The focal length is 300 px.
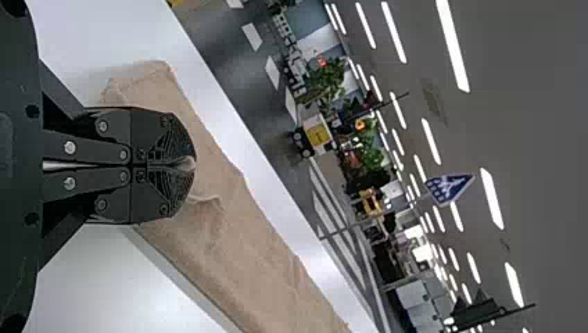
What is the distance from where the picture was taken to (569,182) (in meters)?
2.897

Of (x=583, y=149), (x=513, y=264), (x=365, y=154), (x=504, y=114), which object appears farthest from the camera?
(x=365, y=154)

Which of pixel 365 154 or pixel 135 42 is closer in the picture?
pixel 135 42

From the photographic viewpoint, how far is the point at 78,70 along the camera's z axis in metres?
0.289

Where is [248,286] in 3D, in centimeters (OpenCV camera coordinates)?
(-5.3, 14.3, 35.4)

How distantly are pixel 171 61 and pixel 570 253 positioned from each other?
4.623m

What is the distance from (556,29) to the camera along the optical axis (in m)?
2.230

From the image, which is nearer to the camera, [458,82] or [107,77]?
[107,77]

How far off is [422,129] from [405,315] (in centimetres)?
499.3

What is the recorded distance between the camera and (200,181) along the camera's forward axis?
37.3 cm

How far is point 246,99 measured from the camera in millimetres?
4082

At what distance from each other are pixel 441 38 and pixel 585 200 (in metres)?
2.571

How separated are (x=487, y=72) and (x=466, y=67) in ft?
1.481

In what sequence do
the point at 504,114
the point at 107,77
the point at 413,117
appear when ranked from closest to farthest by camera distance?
the point at 107,77
the point at 504,114
the point at 413,117

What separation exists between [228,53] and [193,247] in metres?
4.414

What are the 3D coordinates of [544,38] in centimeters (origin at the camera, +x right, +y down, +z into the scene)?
(200.2, -101.7, 238.1)

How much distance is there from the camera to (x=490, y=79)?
339.7cm

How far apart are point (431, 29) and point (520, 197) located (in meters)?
2.613

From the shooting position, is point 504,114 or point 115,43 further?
point 504,114

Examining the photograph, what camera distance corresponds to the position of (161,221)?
0.273 m

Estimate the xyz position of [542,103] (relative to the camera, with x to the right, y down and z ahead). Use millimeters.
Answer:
(2296, -571, 2742)

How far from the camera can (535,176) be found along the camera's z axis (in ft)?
11.119

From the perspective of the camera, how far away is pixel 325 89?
8.958 meters
